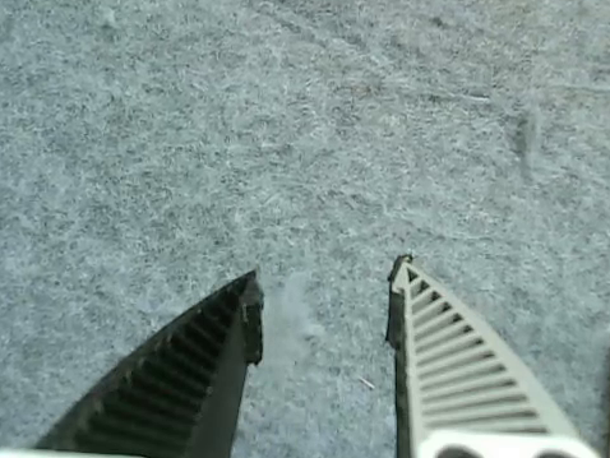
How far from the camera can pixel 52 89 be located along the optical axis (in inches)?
7.22

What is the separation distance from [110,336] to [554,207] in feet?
0.46

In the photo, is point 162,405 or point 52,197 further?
point 52,197

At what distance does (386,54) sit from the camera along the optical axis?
0.19m

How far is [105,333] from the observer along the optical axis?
172mm

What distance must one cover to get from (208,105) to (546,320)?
12.3 cm

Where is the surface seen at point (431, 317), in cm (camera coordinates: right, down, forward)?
(2.5, 1.7, 11.4)

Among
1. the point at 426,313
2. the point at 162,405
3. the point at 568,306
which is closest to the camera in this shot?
the point at 162,405

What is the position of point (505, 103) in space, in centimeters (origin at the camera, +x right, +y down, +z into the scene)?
(6.5, -4.0, 18.5)

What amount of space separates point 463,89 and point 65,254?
0.444ft

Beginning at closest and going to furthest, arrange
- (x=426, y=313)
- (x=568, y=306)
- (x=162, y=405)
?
(x=162, y=405) → (x=426, y=313) → (x=568, y=306)

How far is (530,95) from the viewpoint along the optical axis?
0.19 meters

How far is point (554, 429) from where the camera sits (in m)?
0.08

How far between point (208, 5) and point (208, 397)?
0.451 feet

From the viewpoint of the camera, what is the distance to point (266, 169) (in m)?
0.18

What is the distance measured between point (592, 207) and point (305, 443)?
113 millimetres

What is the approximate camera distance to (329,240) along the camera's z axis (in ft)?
0.58

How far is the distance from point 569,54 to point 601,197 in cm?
4.8

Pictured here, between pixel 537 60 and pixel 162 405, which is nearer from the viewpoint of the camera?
pixel 162 405

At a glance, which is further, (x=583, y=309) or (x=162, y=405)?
(x=583, y=309)

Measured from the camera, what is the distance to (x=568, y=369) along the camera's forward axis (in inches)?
6.83

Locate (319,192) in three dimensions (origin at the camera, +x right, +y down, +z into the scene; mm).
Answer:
(5, -12, 180)

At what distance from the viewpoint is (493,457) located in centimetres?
7.6
